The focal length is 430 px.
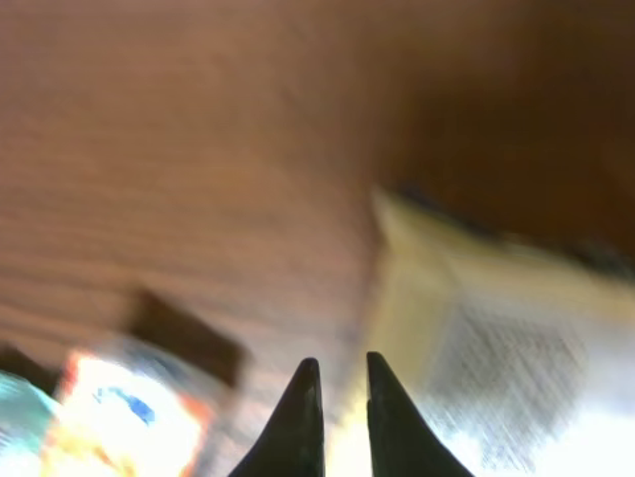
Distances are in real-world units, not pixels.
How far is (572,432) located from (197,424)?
0.441 feet

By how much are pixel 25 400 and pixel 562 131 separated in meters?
0.229

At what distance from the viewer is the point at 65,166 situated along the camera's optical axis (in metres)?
0.182

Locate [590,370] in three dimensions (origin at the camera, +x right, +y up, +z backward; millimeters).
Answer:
(98, -47, -149)

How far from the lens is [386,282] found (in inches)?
6.35

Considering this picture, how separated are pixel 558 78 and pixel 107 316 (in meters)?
0.198

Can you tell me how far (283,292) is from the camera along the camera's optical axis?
168 mm

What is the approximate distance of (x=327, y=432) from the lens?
0.166 meters

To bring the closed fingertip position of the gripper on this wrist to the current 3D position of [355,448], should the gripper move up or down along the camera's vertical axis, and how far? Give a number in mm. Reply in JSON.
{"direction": "down", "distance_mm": 46}

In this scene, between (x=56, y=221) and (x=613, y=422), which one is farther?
(x=56, y=221)

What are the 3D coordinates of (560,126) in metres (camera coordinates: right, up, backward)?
(0.087, 0.040, -0.150)

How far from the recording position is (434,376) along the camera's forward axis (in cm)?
15.9

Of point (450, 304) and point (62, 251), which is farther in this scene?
point (62, 251)

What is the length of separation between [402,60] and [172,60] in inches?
3.60

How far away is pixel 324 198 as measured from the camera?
0.539 ft

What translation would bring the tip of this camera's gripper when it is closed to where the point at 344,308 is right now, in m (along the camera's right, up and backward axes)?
(0.008, 0.008, -0.069)

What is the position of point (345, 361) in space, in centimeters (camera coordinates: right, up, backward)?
(1.1, -4.7, -16.5)

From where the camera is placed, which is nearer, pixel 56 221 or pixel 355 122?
pixel 355 122

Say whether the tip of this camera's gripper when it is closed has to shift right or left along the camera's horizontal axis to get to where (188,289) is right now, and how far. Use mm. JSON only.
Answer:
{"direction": "left", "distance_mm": 55}

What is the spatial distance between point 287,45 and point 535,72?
0.302ft

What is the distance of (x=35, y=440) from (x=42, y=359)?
0.034 m

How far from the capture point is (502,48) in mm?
152

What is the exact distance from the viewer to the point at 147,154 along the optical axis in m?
0.176

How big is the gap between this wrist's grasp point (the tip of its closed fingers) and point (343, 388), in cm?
7.4

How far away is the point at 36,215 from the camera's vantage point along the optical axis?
0.607ft
